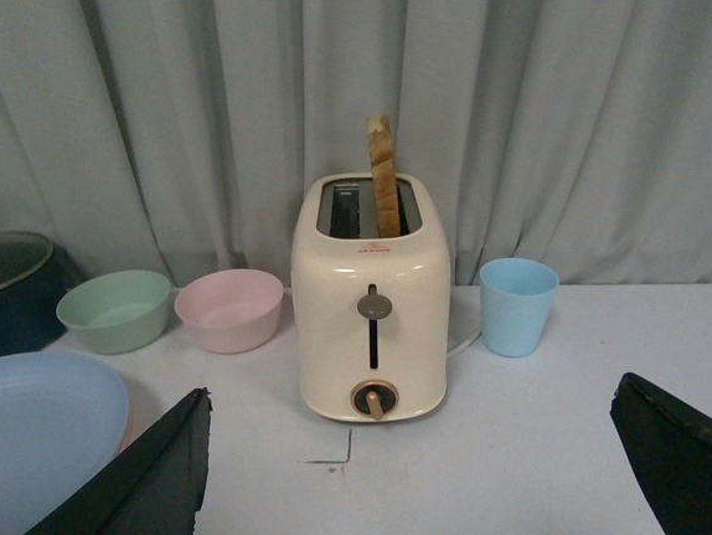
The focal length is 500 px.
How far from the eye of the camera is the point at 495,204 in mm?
552

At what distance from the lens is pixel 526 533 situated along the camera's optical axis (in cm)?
34.0

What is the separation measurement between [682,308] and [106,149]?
679mm

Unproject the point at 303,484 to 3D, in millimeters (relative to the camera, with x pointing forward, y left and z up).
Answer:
(373, 41, -167)

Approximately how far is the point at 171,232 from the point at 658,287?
0.606m

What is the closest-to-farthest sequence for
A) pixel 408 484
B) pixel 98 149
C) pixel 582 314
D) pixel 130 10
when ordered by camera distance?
pixel 408 484
pixel 130 10
pixel 98 149
pixel 582 314

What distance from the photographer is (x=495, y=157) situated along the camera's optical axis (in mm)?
527

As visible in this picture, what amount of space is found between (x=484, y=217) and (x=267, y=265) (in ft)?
0.856

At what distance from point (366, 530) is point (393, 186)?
0.864 ft

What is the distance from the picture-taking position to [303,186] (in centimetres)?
54.6

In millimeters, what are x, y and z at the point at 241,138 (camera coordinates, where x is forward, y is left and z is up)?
(507, 118, 132)

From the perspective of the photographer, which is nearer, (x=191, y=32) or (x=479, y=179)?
(x=191, y=32)

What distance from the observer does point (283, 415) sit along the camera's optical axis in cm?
43.9

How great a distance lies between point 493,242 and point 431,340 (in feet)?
0.759

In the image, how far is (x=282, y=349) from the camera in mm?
523

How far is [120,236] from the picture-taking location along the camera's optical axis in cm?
58.6

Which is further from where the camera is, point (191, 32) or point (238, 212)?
point (238, 212)

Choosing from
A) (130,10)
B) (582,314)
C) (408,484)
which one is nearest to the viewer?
(408,484)

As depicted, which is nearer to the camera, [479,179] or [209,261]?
[479,179]

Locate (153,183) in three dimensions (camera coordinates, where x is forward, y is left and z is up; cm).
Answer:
(55.3, 22.7, 9.5)

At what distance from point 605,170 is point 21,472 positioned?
0.613 metres

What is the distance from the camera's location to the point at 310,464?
389 mm

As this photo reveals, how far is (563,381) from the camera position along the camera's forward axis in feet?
1.561
